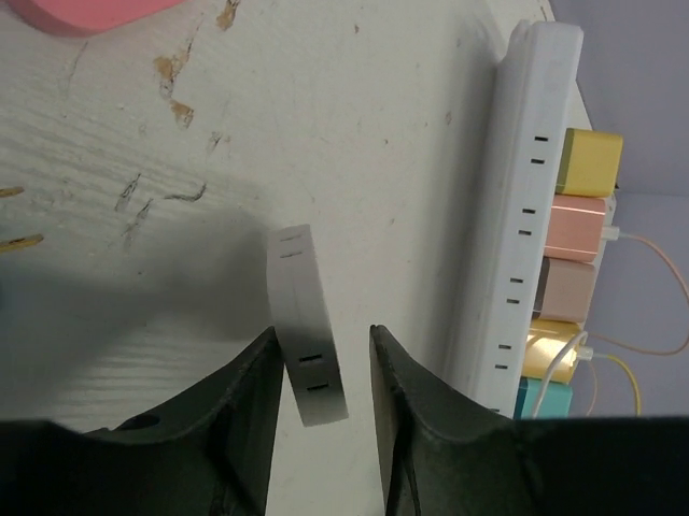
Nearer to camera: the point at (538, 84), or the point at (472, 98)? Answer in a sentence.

Of the point at (538, 84) and the point at (472, 98), the shallower in depth is the point at (538, 84).

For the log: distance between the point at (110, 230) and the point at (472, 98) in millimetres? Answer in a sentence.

The point at (472, 98) lies at a distance from the point at (110, 230) of about 246 millimeters.

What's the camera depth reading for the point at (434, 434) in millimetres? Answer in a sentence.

Measured from the camera, the point at (434, 434) is 57 millimeters away.

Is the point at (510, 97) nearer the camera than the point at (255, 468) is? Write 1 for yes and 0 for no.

0

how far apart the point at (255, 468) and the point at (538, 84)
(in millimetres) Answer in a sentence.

Between the point at (255, 468) and the point at (538, 84), the distance is 237 millimeters.

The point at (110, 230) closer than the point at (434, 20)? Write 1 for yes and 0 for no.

1

